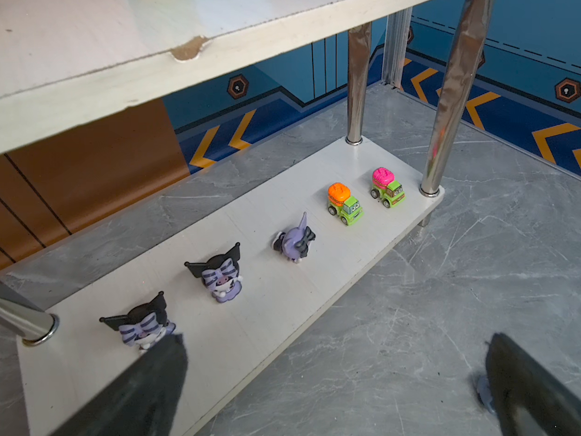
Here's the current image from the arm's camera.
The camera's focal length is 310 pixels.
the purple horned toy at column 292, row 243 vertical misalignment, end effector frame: down 5.4 inches
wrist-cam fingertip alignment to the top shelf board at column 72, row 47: left 4.0 inches, up 2.9 inches
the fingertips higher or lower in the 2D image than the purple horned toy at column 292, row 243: lower
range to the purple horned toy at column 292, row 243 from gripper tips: 10.4 inches
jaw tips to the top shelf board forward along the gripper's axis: 2.6 inches
